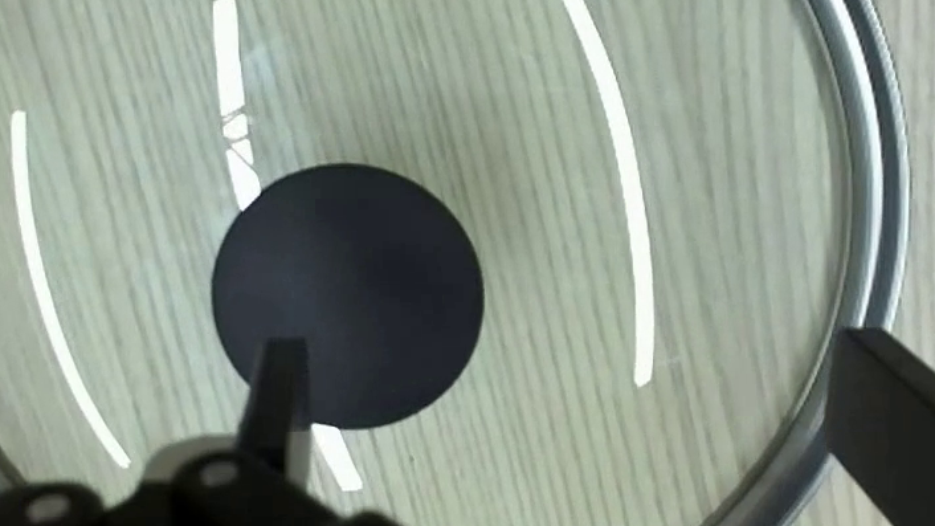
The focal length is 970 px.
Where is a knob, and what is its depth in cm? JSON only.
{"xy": [347, 294], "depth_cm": 20.3}
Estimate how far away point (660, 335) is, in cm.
27.2
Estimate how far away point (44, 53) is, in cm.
26.5
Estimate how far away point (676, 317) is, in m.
0.27
